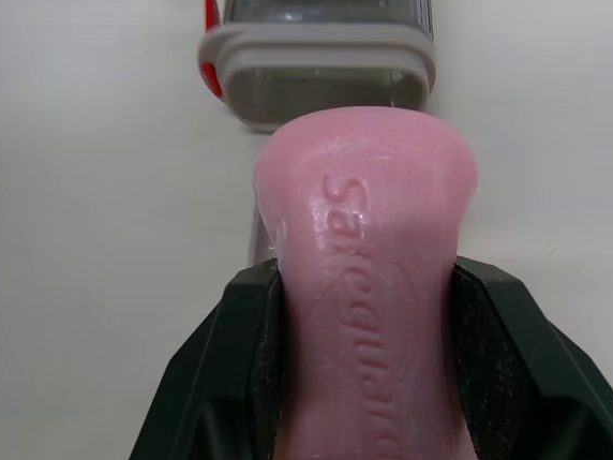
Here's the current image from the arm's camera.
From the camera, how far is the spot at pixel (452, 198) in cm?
8.6
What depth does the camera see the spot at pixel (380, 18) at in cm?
11.2
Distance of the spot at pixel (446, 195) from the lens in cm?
8.4
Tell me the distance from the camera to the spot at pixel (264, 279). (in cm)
7.9
